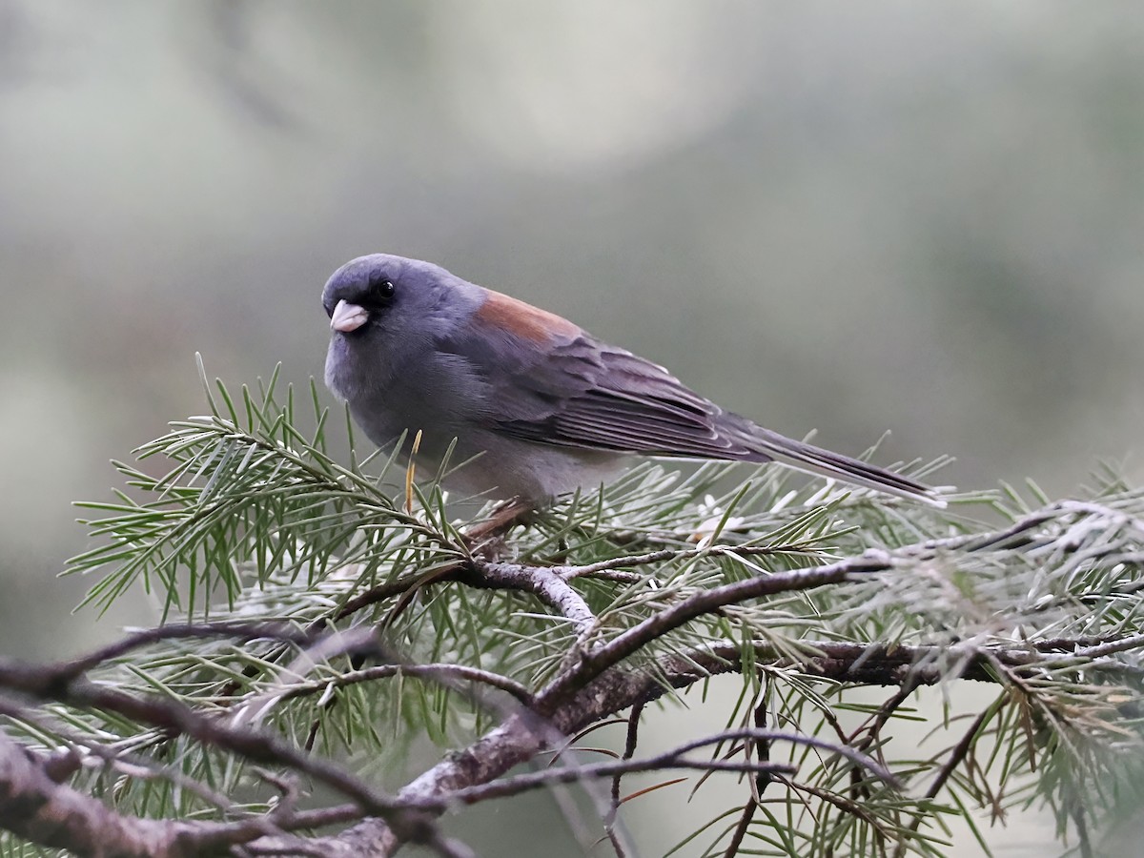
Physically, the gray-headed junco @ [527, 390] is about 14 centimetres in length.
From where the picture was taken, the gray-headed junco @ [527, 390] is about 36 centimetres away.
